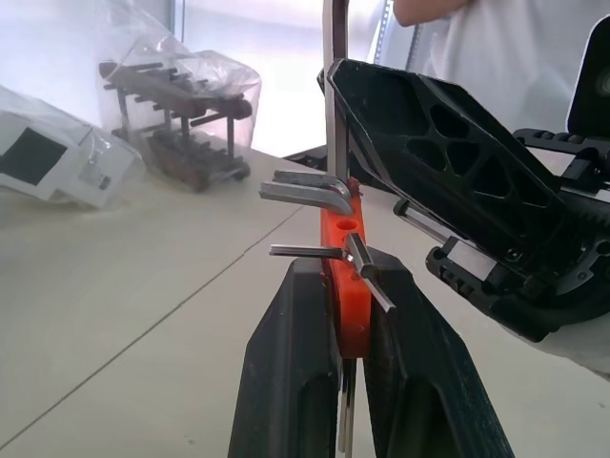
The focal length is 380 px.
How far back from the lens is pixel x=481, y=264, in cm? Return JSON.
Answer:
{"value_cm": 11.6}
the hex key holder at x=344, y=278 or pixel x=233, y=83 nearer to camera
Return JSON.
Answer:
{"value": "hex key holder at x=344, y=278"}
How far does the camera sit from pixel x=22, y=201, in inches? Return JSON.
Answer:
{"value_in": 16.3}
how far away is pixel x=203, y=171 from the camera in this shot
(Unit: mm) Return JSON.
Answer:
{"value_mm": 512}
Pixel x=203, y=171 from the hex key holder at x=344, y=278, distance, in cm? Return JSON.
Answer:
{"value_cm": 46.8}
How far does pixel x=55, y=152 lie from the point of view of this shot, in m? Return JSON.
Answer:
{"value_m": 0.358}
